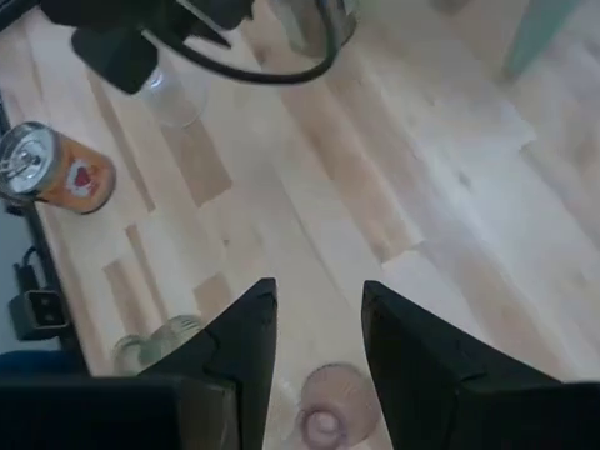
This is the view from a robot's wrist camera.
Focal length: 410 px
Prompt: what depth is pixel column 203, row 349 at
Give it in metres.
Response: 0.066

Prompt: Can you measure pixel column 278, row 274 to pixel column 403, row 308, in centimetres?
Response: 30.9

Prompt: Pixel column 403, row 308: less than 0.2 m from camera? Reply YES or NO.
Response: YES.

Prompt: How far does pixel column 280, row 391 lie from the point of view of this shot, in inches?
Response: 14.5

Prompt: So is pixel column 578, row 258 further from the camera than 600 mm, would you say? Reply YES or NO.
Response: NO.

